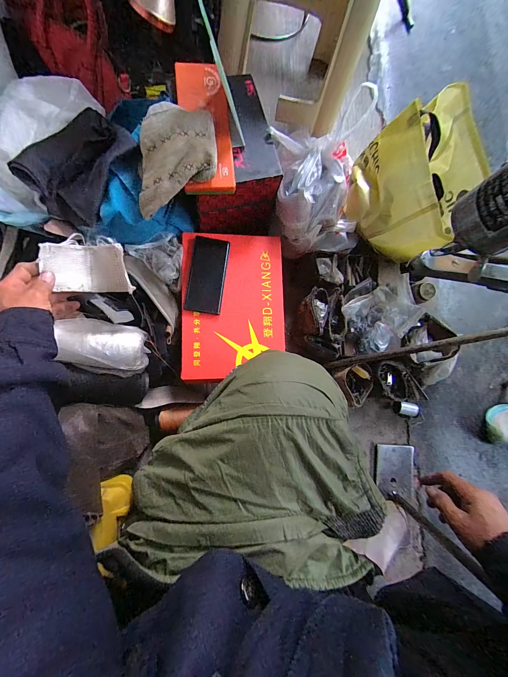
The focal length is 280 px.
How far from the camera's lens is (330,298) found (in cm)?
62.8

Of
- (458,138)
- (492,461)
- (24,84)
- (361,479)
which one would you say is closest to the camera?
(361,479)

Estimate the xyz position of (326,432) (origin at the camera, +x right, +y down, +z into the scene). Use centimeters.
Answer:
(7.4, 9.6, 28.7)

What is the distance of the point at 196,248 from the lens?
58.4 cm

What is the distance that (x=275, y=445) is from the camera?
10.77 inches

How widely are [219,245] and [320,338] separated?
30.2 centimetres

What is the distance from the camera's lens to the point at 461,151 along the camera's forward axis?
0.543m

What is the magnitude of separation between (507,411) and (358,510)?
55.4 centimetres

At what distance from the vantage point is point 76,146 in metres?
0.466

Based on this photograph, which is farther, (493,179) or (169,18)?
(169,18)

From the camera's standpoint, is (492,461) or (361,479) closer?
(361,479)

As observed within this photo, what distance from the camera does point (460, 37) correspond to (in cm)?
76.1

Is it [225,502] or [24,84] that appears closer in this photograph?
[225,502]

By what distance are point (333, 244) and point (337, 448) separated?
0.494 metres

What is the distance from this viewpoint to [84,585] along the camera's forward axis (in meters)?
0.226

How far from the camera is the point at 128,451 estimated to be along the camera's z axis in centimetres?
50.4

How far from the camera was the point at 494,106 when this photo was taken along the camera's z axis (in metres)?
0.728

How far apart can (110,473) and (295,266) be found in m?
0.570

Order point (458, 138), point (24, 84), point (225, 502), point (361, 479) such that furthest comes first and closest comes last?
point (458, 138) > point (24, 84) > point (361, 479) > point (225, 502)

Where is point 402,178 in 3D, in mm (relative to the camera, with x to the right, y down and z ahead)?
(281, -302, 531)

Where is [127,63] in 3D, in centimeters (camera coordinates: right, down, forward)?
(-27.1, -58.9, 60.2)

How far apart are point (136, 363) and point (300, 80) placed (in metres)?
0.843

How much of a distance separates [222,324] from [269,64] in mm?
722
